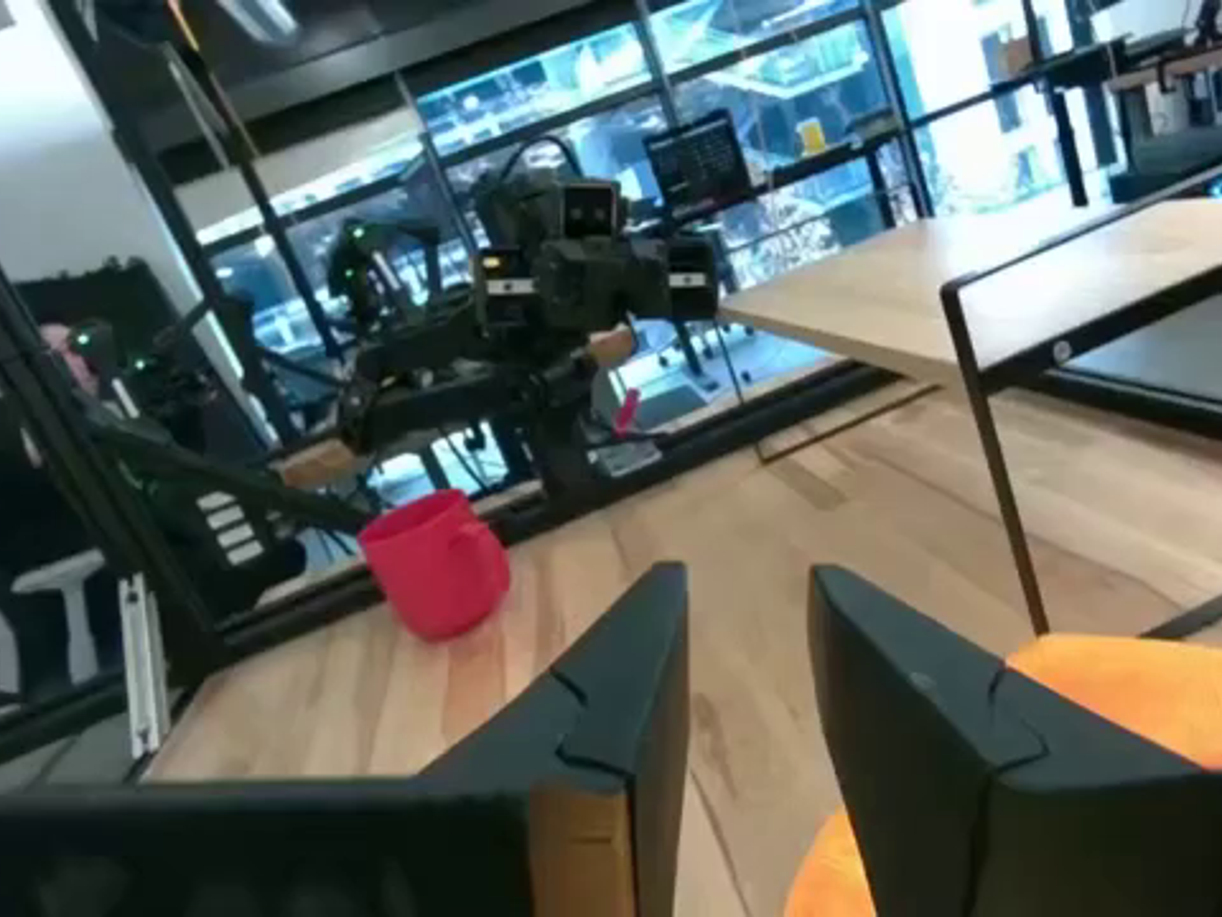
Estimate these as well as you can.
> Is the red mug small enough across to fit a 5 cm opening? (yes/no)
No.
